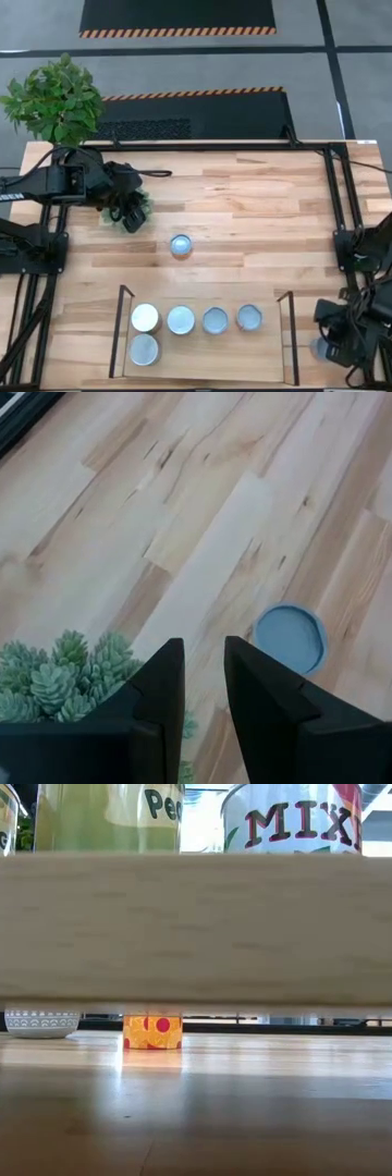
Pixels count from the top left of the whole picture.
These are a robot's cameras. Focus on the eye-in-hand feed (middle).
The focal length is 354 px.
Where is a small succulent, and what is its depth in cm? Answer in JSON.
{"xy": [53, 680], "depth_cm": 17.5}
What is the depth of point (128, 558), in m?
0.347
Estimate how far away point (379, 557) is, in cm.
36.4
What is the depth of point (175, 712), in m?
0.070
